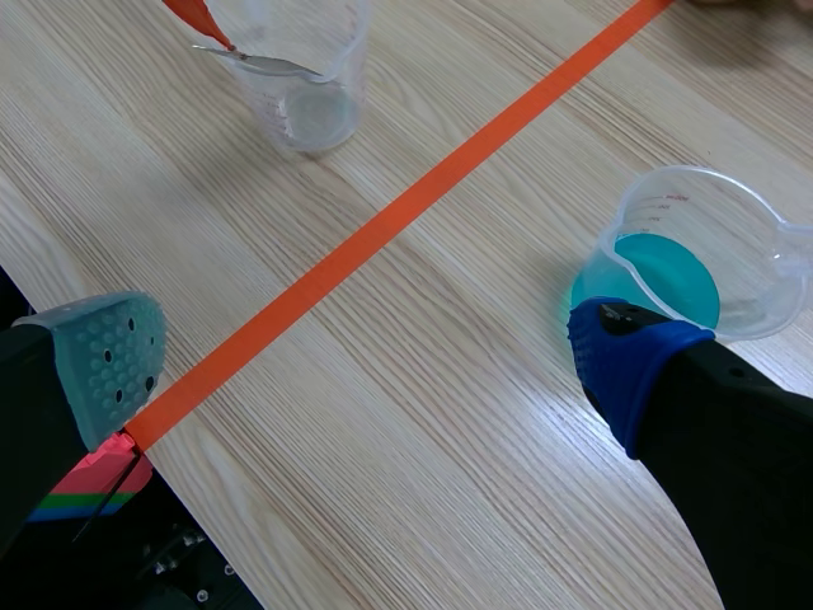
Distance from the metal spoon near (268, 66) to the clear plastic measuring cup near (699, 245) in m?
0.262
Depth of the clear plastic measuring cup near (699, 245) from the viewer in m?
0.284
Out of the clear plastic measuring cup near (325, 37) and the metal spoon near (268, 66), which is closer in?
metal spoon
